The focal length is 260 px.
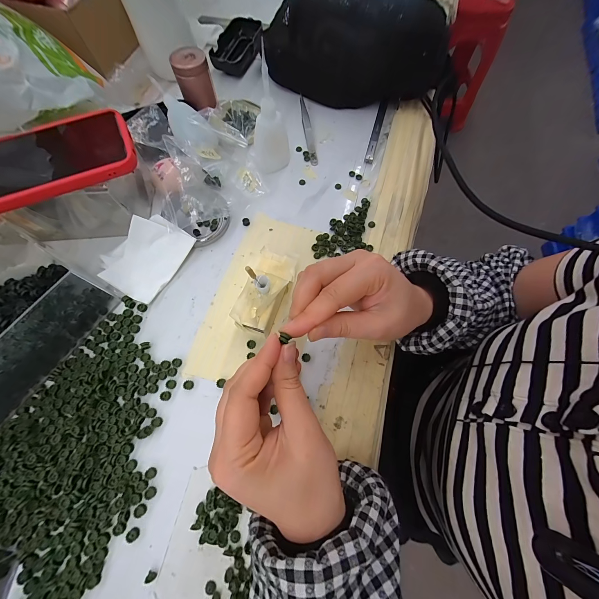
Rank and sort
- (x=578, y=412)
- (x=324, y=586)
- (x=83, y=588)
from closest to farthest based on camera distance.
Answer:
1. (x=324, y=586)
2. (x=578, y=412)
3. (x=83, y=588)

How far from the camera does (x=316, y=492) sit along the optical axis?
0.485 ft

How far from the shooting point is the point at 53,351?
23.8 cm

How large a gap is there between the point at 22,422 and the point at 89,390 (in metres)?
0.064

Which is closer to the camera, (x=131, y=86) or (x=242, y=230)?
(x=242, y=230)

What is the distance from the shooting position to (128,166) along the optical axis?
239 mm

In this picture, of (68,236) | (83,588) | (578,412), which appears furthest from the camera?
(68,236)

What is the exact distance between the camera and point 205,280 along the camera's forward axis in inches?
11.29

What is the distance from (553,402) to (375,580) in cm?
16.6

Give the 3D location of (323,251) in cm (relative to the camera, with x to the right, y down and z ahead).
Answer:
(2.8, -5.5, 29.8)

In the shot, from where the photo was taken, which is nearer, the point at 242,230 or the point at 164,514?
the point at 164,514

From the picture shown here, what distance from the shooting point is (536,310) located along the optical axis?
289mm

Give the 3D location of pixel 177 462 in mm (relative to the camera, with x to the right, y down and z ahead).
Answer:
(-109, 145, 229)

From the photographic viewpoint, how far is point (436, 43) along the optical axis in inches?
13.15

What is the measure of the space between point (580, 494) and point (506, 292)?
20.4cm

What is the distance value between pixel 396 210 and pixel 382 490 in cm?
28.5

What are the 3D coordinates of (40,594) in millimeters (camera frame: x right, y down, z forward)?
(-195, 223, 193)

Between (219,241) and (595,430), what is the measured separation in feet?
1.107

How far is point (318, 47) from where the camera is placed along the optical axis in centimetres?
34.4

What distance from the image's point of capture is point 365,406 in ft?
0.804

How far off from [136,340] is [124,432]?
0.084m

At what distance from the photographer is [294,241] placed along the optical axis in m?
0.308
